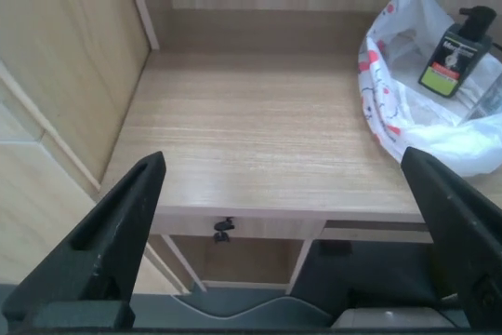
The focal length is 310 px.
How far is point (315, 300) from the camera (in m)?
1.016
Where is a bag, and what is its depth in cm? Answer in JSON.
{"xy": [471, 140], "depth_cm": 37.1}
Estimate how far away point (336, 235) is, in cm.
51.7
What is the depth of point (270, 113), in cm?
48.8
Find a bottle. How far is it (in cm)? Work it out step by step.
Location: (465, 42)
Opposite edges: (442, 37), (478, 61)
Size in pixels = √((478 − 442)² + (61 − 37)²) = 43 px
Physical size ≈ 6.1 cm
Depth = focal length × physical size ÷ size in pixels = 310 × 6.1 ÷ 43 = 44.0 cm
